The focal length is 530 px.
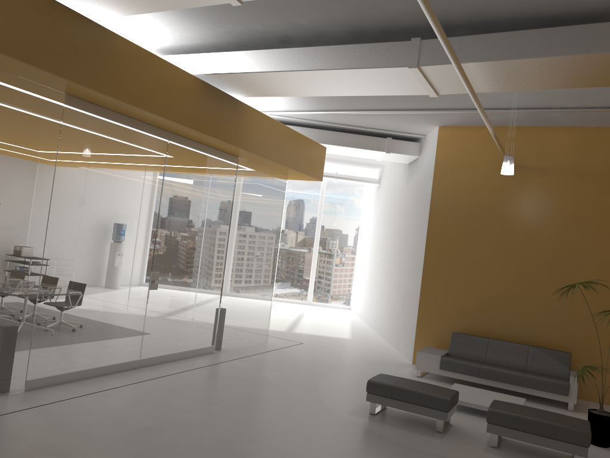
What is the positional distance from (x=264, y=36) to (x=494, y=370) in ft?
19.6

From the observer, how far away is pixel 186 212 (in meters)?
7.86

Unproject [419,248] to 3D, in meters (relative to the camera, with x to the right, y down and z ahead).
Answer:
(2.24, 0.38, 10.31)

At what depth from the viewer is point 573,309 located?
28.7 feet

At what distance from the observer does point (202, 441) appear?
4.95m

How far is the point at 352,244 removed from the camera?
18.0 m

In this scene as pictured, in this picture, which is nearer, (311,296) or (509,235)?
(509,235)

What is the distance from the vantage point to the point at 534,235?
29.9 feet

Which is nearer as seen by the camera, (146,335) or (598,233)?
(146,335)

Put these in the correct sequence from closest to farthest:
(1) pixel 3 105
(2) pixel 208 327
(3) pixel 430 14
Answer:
(3) pixel 430 14 < (1) pixel 3 105 < (2) pixel 208 327

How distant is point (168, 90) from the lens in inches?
258

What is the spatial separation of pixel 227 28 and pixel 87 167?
242 cm

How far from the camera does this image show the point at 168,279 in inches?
301

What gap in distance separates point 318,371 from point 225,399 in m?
2.33

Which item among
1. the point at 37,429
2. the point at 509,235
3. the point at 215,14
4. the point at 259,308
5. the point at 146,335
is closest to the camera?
the point at 37,429

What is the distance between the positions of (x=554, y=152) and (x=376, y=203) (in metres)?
6.88

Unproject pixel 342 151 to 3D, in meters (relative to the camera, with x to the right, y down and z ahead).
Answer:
(0.83, -1.70, 11.64)

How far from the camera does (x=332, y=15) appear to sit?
5852 millimetres

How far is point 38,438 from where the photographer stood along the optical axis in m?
4.57

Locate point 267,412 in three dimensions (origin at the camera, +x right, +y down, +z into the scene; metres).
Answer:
(-0.43, 2.09, 6.00)

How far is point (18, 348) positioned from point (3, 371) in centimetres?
26

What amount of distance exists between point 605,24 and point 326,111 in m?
5.47

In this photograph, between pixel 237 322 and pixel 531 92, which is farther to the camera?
pixel 237 322
